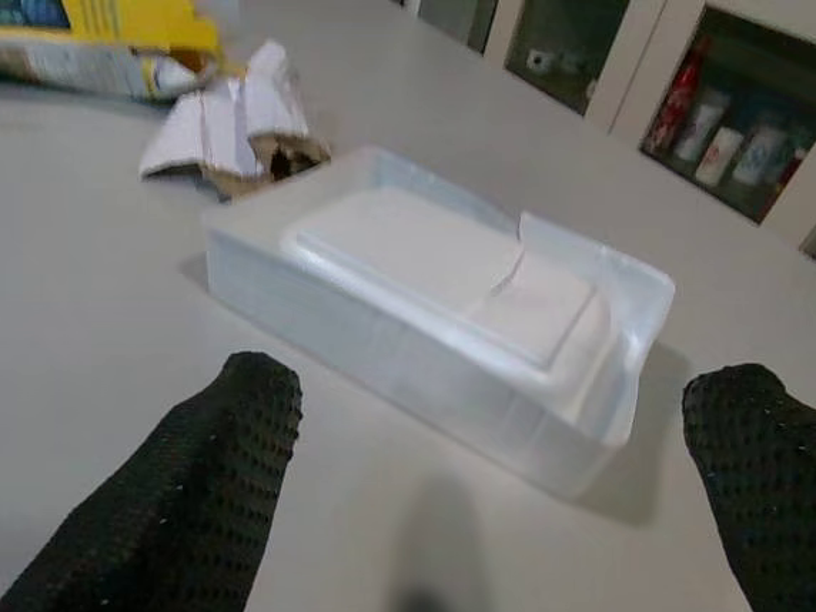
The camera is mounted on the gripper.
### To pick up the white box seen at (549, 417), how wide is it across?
15 centimetres

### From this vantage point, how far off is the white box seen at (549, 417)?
17 centimetres

